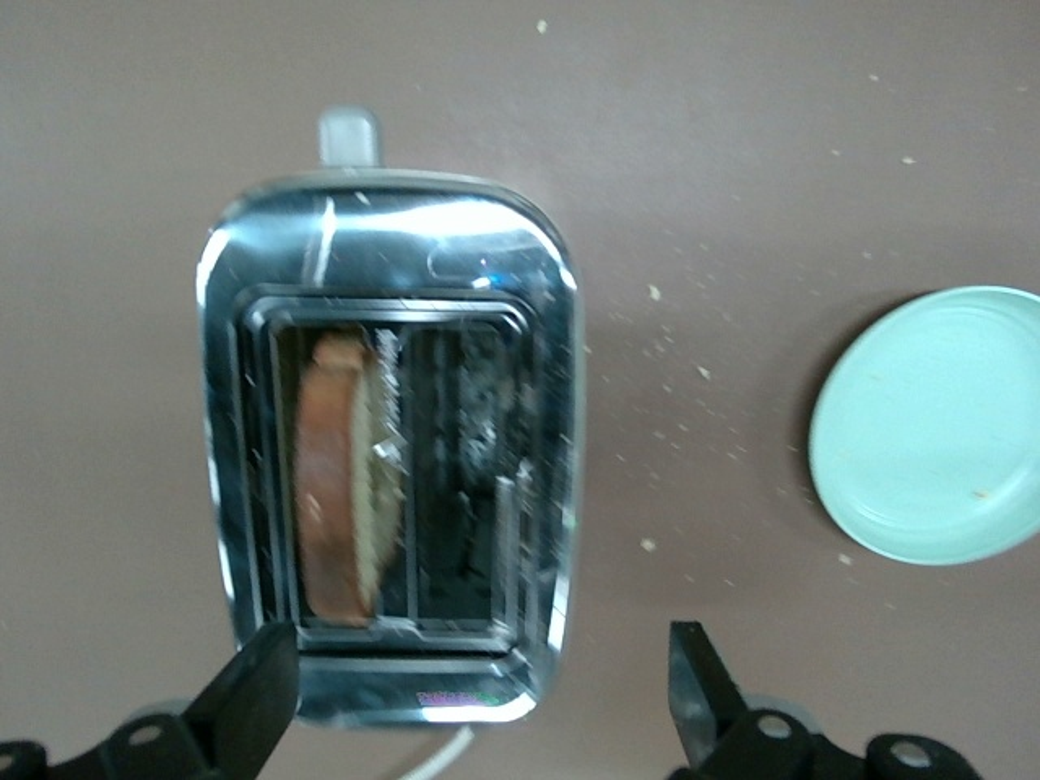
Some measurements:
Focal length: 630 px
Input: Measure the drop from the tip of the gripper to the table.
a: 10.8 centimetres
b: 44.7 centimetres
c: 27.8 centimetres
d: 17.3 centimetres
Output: c
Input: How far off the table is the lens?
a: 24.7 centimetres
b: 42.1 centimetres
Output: b
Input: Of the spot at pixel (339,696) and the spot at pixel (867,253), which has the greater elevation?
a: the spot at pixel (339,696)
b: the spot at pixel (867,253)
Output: a
